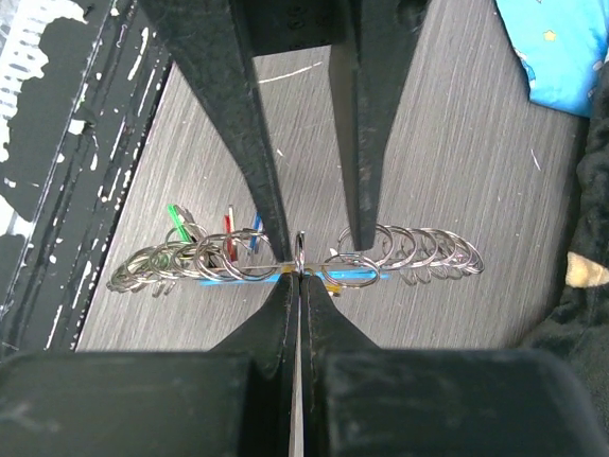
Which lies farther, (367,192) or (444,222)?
(444,222)

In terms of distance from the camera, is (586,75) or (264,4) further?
(586,75)

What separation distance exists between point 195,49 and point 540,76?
438 millimetres

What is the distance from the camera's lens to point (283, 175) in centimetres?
38.8

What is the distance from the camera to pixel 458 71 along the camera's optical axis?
427mm

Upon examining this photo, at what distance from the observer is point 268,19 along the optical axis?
131 mm

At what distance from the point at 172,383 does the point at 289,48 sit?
0.464ft

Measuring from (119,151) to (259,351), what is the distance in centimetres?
33.3

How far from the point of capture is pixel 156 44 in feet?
1.222

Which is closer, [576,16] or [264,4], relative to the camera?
[264,4]

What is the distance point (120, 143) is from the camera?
1.190 feet

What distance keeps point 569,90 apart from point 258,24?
16.60 inches

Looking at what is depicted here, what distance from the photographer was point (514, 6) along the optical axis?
0.433 metres

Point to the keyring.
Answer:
[418,250]

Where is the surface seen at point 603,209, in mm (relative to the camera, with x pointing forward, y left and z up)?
(373, -271, 17)

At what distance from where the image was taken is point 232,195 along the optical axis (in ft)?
1.243

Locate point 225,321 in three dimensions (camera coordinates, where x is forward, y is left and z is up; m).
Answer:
(0.372, 0.071, -0.084)

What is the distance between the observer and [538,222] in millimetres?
434

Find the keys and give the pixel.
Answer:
[228,232]
